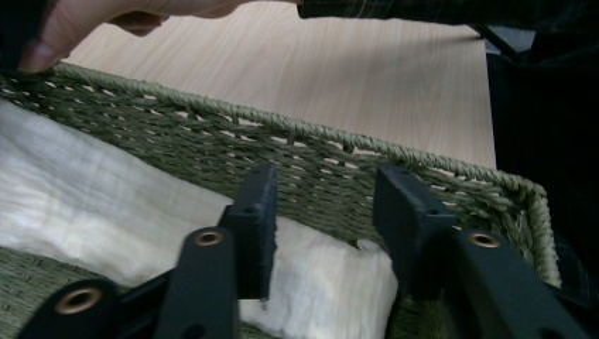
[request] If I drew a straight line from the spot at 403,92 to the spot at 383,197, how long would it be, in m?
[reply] 0.267
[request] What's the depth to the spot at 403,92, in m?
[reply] 0.330
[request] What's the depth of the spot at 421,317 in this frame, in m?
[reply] 0.208
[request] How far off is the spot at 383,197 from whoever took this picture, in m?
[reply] 0.095
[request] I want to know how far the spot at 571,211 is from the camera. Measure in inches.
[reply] 12.3
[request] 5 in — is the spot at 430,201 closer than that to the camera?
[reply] yes
